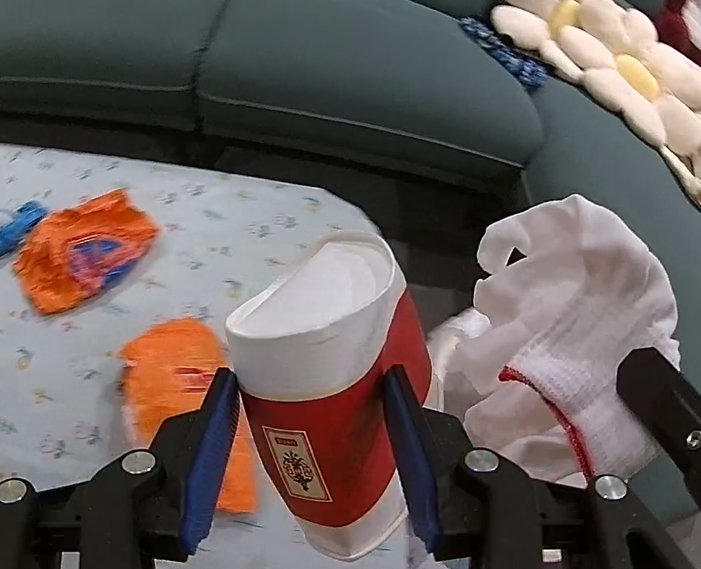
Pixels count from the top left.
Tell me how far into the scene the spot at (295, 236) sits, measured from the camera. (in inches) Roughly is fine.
Depth: 17 inches.

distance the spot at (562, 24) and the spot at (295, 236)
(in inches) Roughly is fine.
My estimate is 46 inches.

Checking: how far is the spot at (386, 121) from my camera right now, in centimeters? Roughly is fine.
I'd say 78 centimeters.

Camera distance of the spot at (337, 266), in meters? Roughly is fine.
Estimated at 0.12 meters.

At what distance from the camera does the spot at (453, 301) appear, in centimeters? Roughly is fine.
104 centimeters or so.

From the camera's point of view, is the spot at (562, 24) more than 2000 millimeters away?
Nope.

